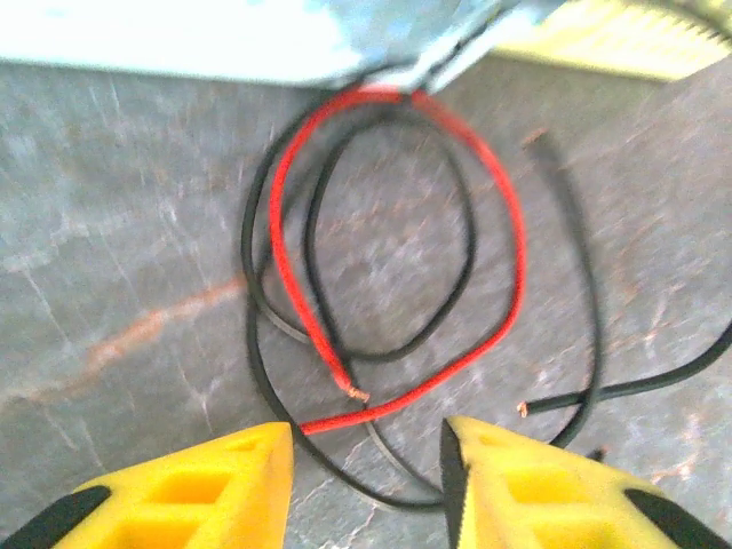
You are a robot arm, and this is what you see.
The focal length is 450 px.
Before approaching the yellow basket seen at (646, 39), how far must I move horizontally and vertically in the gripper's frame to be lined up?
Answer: Right by 14.0 cm, up by 8.1 cm.
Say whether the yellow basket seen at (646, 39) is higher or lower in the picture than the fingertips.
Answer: Higher.
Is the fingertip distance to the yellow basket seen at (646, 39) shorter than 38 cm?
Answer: Yep.
